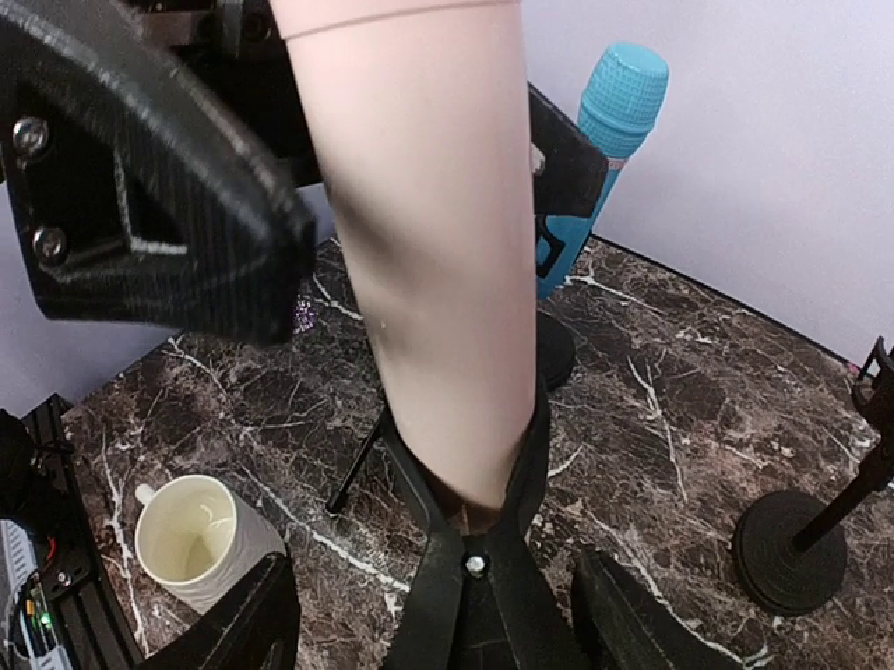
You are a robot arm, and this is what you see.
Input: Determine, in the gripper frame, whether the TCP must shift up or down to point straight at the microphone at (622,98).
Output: Up
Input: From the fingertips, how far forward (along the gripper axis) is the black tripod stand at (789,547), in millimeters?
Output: About 121 mm
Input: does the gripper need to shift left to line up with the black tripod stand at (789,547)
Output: No
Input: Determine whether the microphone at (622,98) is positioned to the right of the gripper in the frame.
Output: Yes
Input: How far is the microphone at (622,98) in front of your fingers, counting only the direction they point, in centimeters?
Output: About 18.7 cm
